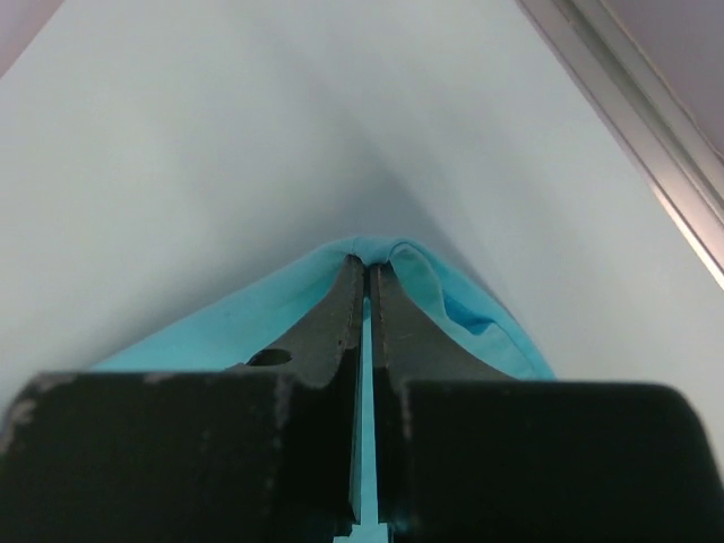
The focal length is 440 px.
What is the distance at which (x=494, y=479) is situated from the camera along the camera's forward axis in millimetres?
36

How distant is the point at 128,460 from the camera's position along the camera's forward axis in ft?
0.12

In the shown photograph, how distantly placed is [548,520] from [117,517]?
3.6cm

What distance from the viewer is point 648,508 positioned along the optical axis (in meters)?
0.04

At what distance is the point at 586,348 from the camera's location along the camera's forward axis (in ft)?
0.74

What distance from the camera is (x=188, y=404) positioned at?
37mm

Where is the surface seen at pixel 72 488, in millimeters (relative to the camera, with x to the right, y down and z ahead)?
(-24, 19, 36)

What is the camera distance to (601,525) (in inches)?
1.37

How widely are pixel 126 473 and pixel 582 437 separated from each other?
0.04m

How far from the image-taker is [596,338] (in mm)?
223

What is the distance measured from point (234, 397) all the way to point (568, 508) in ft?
0.10

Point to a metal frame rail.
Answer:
(634, 125)

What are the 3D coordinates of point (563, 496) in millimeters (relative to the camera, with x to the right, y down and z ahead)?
(17, 19, 35)

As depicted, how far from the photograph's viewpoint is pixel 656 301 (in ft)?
0.70
